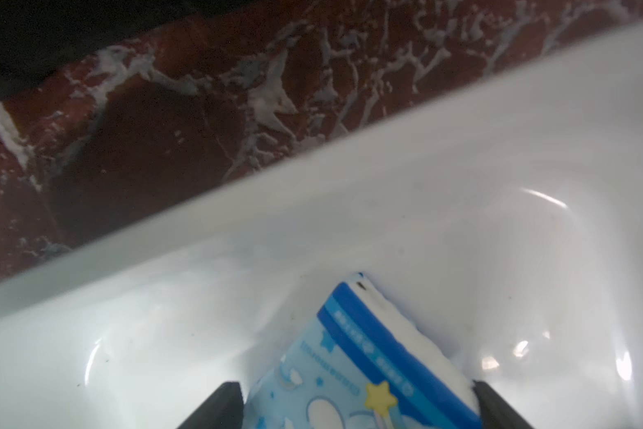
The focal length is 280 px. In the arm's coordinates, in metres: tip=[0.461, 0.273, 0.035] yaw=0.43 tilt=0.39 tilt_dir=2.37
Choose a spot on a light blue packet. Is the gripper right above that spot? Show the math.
Light blue packet: pixel (348, 400)
Spot straight below the gripper: (353, 395)
Error right in the picture ~ 0.001 m
Error up in the picture ~ 0.006 m
Picture right, in the arm's axes = (cos(yaw), sin(yaw)) = (cos(0.43), sin(0.43)) = (0.909, 0.417)
Picture up, in the arm's axes = (-sin(yaw), cos(yaw)) = (-0.417, 0.909)
Move = error right * picture right + error up * picture up = 0.001 * (0.909, 0.417) + 0.006 * (-0.417, 0.909) = (-0.002, 0.006) m
Goal = tip + move = (0.461, 0.273) + (-0.002, 0.006) = (0.459, 0.279) m
Distance to move = sqrt((-0.002)**2 + 0.006**2) = 0.006 m
Lined up (within 0.02 m)? 0.006 < 0.02, so yes
